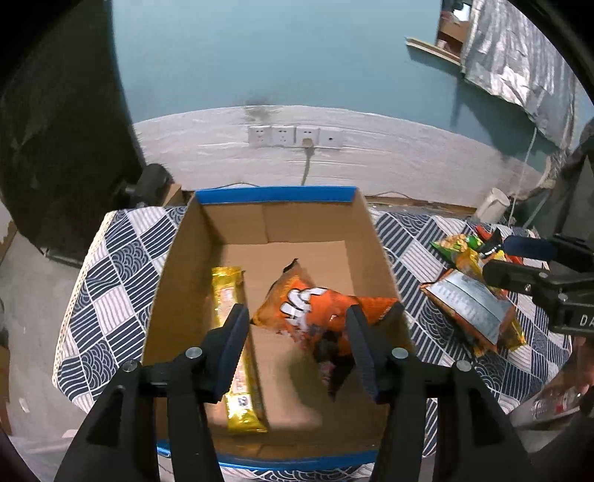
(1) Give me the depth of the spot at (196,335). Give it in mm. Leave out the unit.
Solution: 264
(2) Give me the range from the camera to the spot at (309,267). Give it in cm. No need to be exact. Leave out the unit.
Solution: 35
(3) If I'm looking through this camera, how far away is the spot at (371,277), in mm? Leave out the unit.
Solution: 255
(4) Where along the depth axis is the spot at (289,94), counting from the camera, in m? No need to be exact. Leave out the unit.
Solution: 0.63
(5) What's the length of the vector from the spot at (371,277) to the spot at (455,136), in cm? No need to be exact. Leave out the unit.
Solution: 86
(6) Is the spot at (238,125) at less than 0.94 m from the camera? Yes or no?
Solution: yes
